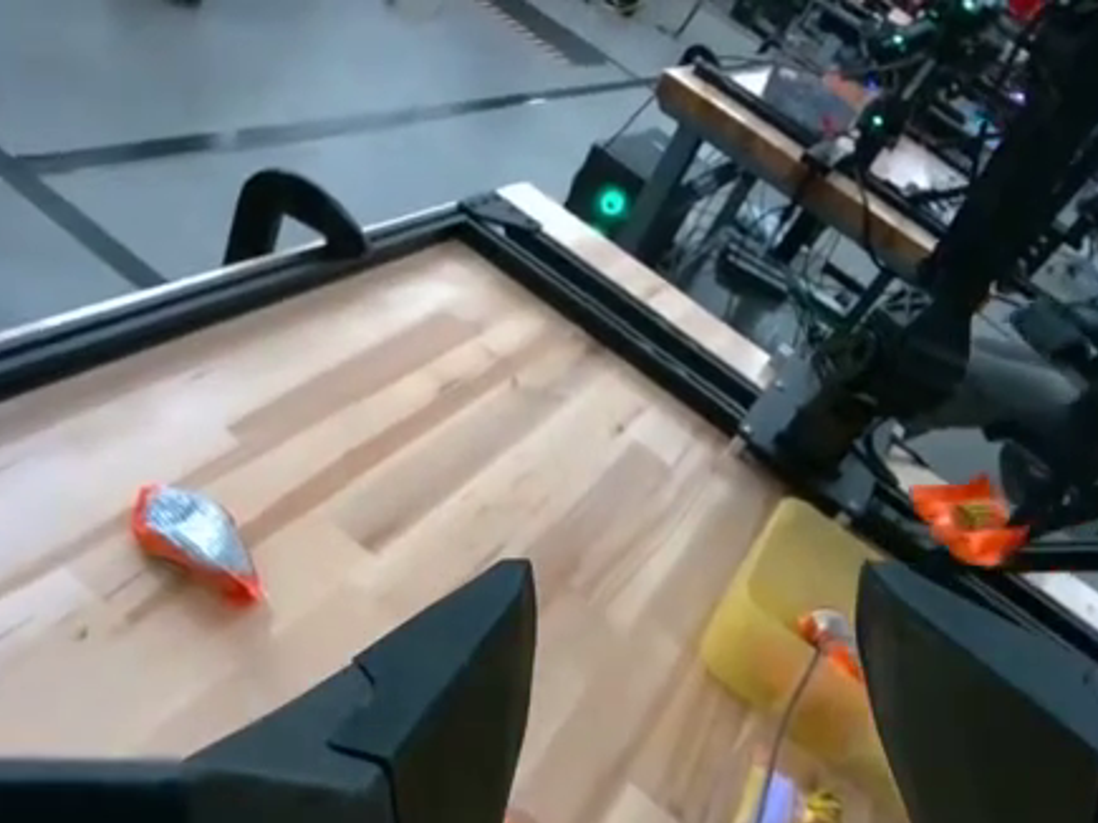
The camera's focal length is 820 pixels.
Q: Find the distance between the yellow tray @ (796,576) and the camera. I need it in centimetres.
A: 52.7 centimetres
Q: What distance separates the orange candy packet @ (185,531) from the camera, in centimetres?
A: 37.8 centimetres
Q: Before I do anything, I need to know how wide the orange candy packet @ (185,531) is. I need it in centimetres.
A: 3.2 centimetres
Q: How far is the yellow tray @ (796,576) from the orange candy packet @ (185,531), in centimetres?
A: 34.9 centimetres
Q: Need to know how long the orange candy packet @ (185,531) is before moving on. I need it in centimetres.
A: 6.5 centimetres
